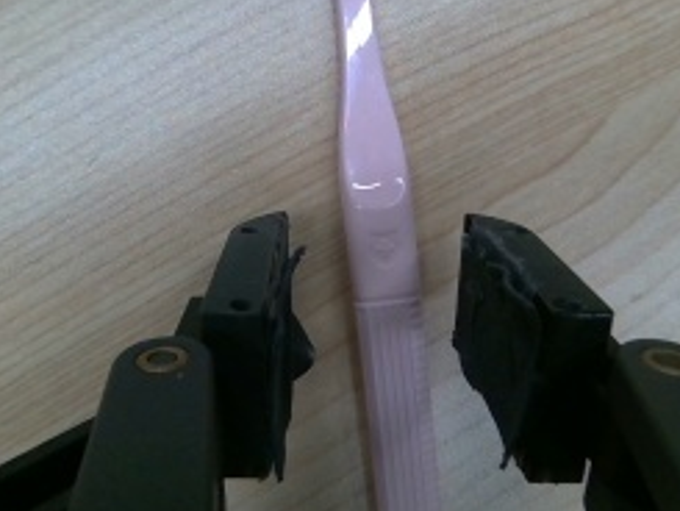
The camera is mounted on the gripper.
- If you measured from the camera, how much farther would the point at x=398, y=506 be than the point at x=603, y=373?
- 1.8 inches.
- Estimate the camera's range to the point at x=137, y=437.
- 2.2 inches.
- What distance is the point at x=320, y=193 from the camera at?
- 4.4 inches.
